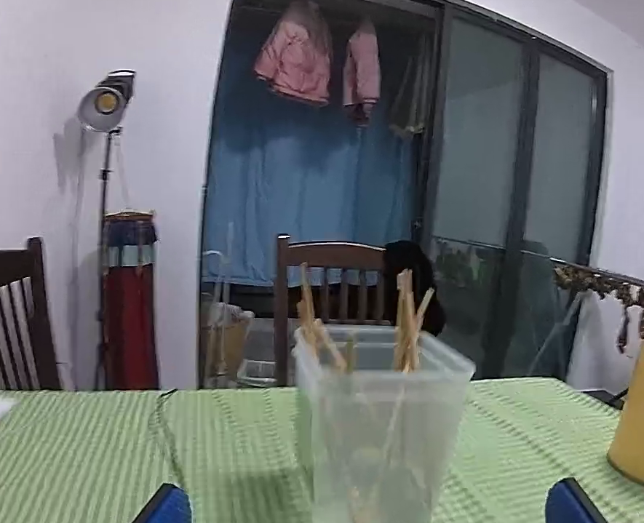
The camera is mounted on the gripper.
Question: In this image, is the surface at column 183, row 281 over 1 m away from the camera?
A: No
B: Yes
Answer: B

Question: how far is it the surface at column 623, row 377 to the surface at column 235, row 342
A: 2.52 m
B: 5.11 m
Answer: A

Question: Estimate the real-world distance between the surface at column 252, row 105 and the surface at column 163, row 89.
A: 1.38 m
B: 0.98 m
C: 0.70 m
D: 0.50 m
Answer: A

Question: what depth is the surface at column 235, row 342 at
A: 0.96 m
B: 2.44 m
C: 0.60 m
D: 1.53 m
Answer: B

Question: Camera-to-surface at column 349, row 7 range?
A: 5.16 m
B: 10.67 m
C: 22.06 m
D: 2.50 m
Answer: D

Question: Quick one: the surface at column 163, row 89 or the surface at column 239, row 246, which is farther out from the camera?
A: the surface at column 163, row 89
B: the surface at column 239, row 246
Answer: B

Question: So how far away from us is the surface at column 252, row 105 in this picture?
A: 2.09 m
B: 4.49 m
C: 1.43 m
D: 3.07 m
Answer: D

